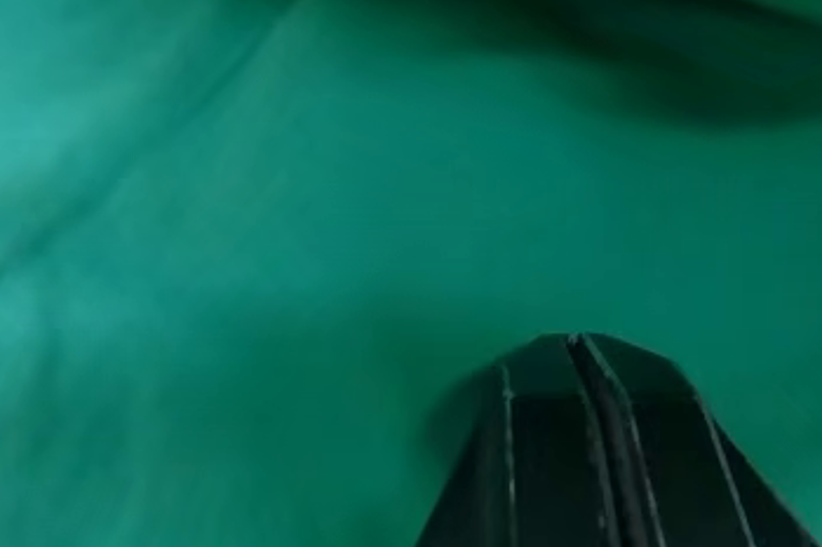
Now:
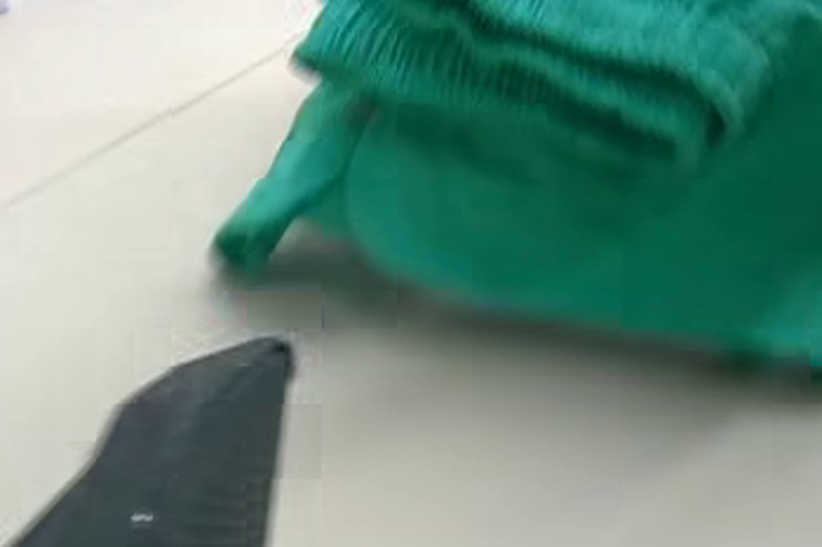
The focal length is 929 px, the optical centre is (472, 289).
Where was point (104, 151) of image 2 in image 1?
out of view
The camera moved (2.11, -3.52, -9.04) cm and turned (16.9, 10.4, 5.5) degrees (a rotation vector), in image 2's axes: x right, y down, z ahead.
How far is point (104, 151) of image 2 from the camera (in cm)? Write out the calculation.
Same point in image 1: out of view, so can't triangulate
Estimated depth ≈ 44.9 cm
